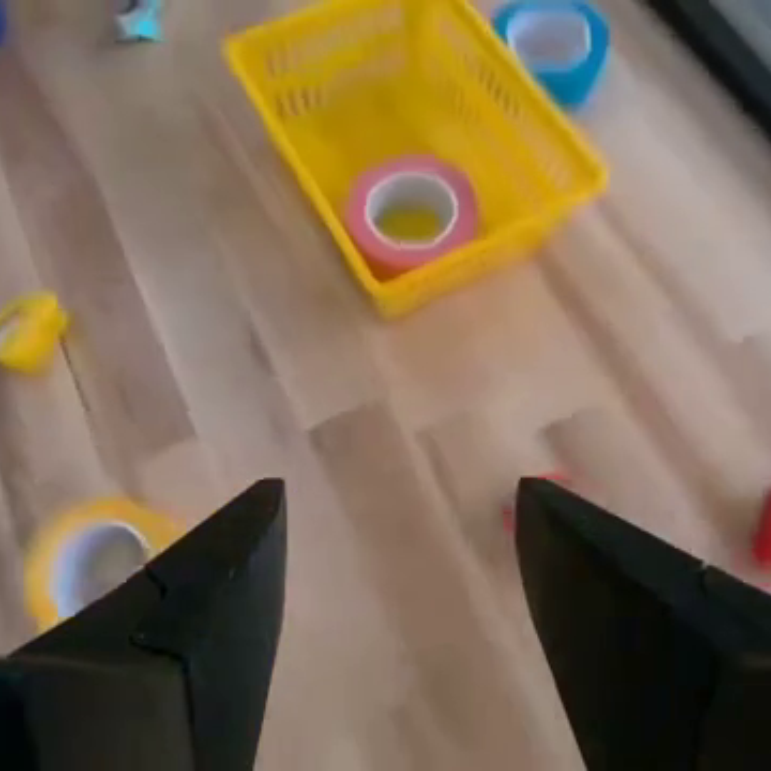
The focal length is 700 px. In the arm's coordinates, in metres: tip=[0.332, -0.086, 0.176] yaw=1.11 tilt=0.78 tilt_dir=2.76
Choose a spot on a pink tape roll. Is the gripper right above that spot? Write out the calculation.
Pink tape roll: at (414, 183)
Where the gripper would land: (402, 623)
Offset right in the image ~ 0.011 m
Offset up in the image ~ 0.195 m
Image right, in the arm's axes = (cos(yaw), sin(yaw)) = (cos(1.11), sin(1.11)) = (0.445, 0.896)
Image up, in the arm's axes = (-sin(yaw), cos(yaw)) = (-0.896, 0.445)
Move = offset right * image right + offset up * image up = 0.011 * (0.445, 0.896) + 0.195 * (-0.896, 0.445) = (-0.170, 0.097) m
Goal = tip + move = (0.332, -0.086) + (-0.170, 0.097) = (0.162, 0.011) m
Distance to move = sqrt((-0.170)**2 + 0.097**2) = 0.196 m
Lined up (within 0.02 m)? 0.196 >= 0.02, so no
